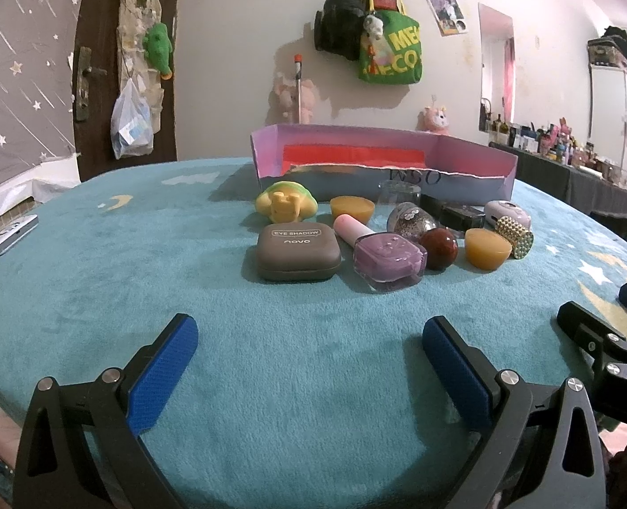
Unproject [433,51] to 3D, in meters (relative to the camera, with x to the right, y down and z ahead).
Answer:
(0.669, -1.094, 1.081)

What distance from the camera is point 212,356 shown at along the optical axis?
103 mm

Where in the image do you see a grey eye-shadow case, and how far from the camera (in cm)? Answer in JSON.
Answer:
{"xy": [298, 256], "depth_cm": 14.8}

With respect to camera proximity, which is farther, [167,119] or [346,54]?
[167,119]

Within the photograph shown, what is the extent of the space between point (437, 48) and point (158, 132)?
1544 millimetres

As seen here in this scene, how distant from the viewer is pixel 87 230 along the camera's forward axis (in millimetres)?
208

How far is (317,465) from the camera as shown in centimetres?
6.5

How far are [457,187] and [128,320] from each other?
312 mm

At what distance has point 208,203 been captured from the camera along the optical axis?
0.266 meters

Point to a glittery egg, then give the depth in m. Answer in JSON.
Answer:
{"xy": [411, 223], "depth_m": 0.174}

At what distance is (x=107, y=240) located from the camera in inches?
7.43

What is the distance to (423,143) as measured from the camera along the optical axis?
450 millimetres

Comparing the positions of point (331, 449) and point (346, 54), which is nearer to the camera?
point (331, 449)

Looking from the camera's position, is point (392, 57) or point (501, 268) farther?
point (392, 57)

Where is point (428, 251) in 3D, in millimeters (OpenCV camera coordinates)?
(70, -1, 158)

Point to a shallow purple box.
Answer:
(382, 165)

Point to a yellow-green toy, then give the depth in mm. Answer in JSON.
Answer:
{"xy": [285, 203], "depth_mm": 196}

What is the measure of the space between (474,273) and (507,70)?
4869 mm

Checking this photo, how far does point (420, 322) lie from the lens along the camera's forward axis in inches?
4.80

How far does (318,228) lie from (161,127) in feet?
4.416

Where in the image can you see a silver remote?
[9,236]

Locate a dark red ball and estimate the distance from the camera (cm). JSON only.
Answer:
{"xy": [440, 243], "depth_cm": 15.5}

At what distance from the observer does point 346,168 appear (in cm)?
24.2
